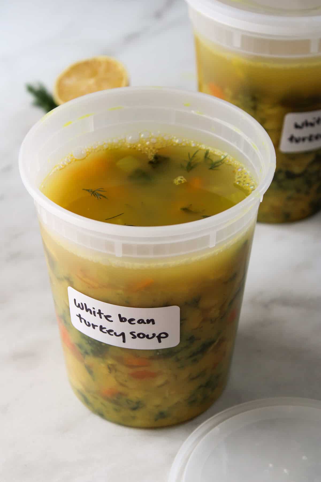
**Question:** Next: point 254,305 or the plastic quart container seen at 183,260, which is closer to the camera? Tell me briefly.
**Answer:** The plastic quart container seen at 183,260 is in front.

**Question:** Is the halved lemon nearer than 1100 mm to the camera or not?
**Answer:** Yes.

**Question:** Which is closer to where the photo was taken from, the orange carrot piece seen at 69,341 or point 176,52? Tell me briefly.
**Answer:** the orange carrot piece seen at 69,341

